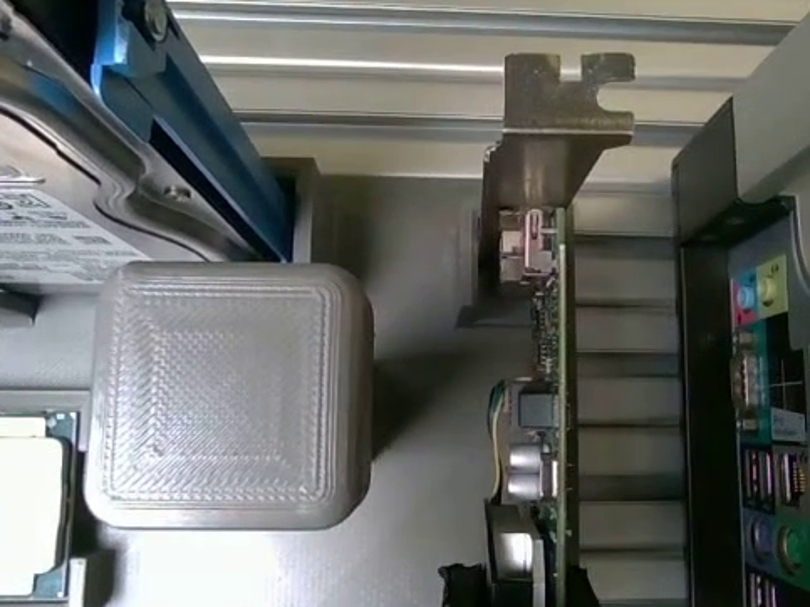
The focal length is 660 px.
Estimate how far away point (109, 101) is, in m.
0.085
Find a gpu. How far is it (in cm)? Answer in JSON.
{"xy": [555, 418], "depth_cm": 12.5}
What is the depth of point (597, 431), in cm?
21.5
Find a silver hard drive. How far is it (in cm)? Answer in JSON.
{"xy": [20, 183], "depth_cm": 10.8}
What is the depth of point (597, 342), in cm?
21.9
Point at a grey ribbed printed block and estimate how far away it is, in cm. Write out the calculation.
Location: (230, 393)
Edge pixels: (90, 394), (370, 398)
Span in the image = sqrt((370 - 90)**2 + (398 - 394)**2) = 280 px
Physical span ~ 2.9 cm
Depth = focal length * physical span / span in the image = 660 * 2.9 / 280 = 6.8 cm
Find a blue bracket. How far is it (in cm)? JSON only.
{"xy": [195, 113], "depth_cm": 11.1}
